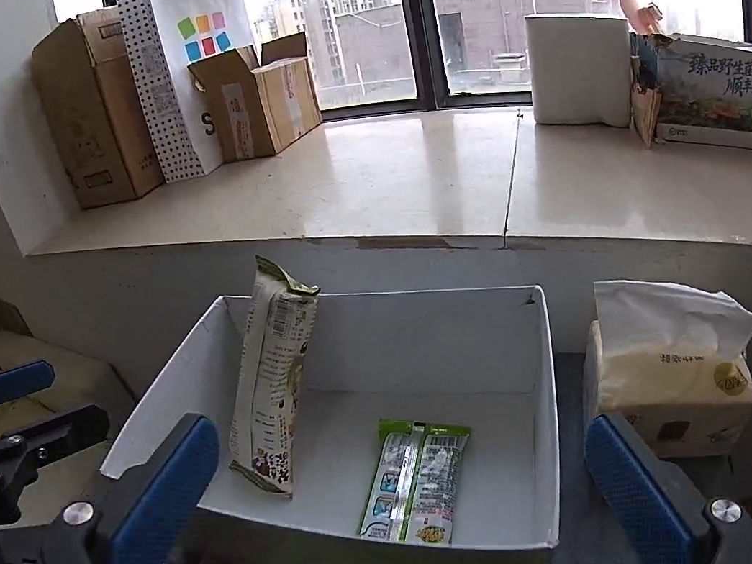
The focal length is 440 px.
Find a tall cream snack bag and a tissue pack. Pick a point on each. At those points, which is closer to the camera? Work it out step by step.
Tall cream snack bag: pixel (270, 383), depth ≈ 32.2 cm
Tissue pack: pixel (673, 369), depth ≈ 27.5 cm
Comparison: 27.5 < 32.2
Closer to the camera: tissue pack
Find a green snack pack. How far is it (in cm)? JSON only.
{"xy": [417, 480], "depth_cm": 31.5}
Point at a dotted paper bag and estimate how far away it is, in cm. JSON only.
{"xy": [183, 74], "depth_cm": 66.9}
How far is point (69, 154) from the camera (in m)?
0.71
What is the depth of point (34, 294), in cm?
73.0
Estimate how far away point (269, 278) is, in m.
0.35
